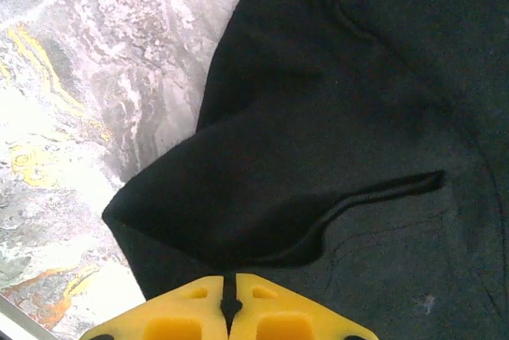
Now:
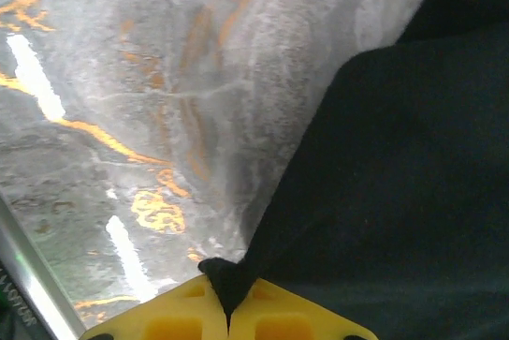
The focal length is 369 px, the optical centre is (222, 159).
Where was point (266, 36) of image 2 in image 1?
out of view
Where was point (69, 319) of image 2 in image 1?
[7, 310]
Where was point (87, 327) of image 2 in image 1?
[27, 313]
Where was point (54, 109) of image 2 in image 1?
out of view
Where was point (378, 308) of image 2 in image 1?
[345, 206]
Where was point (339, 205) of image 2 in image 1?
[244, 97]
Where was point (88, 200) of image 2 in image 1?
out of view
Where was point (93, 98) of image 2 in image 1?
out of view
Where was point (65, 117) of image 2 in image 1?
out of view
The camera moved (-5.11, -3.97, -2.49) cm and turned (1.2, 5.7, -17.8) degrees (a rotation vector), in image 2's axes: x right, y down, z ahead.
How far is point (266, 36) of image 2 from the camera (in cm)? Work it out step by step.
In image 1: out of view, so can't triangulate
Estimated depth: about 13.7 cm
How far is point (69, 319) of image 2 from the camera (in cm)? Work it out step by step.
In image 1: (7, 310)
Lens distortion: small
Corrected for the turn = (7, 310) rotated by (-1.2, -5.7, 17.8) degrees = (-88, 245)
Shift in x = -88 - 69 = -157 px
Pixels from centre = -88 - 222 = -310 px
Depth = (focal length * move right - pixels from centre * move ahead) / shift = (369 * (-5.11) - (-310) * (-2.49)) / (-157) = (-1885.59 - 771.9) / (-157) = -2657.49 / (-157) = 16.9 cm
